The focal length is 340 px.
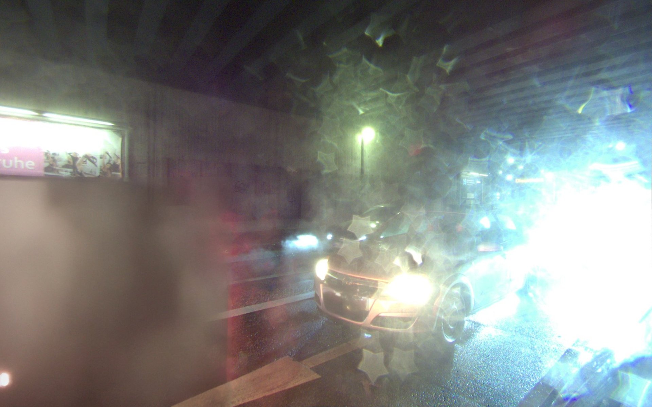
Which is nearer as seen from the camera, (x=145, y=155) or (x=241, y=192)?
(x=145, y=155)

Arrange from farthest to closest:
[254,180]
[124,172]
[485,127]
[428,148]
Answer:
[428,148]
[485,127]
[254,180]
[124,172]

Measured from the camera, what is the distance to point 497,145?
24.1 metres

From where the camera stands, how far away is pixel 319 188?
14773mm

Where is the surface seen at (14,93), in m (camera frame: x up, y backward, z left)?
(2.47, -8.14, 7.42)

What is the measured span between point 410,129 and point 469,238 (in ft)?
51.5

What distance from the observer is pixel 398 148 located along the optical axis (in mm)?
18641

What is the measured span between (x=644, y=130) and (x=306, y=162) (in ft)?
60.0

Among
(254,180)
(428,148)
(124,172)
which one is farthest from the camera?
(428,148)

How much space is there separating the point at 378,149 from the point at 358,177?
2.11m

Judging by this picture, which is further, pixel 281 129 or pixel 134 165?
pixel 281 129

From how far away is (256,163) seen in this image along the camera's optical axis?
12657mm

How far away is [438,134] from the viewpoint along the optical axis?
2004 centimetres

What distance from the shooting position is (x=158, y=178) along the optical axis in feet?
34.1

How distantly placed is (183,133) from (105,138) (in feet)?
7.24

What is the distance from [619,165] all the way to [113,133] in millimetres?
77609

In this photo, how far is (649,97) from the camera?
1226cm

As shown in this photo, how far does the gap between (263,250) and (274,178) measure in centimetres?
491

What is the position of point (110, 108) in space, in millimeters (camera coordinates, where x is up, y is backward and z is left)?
(2482, -9481, 5930)

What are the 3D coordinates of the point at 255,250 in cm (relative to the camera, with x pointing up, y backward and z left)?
(-126, -875, 172)

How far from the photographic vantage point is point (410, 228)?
5526 millimetres

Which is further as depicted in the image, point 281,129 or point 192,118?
point 281,129

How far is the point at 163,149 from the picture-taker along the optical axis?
10.4m
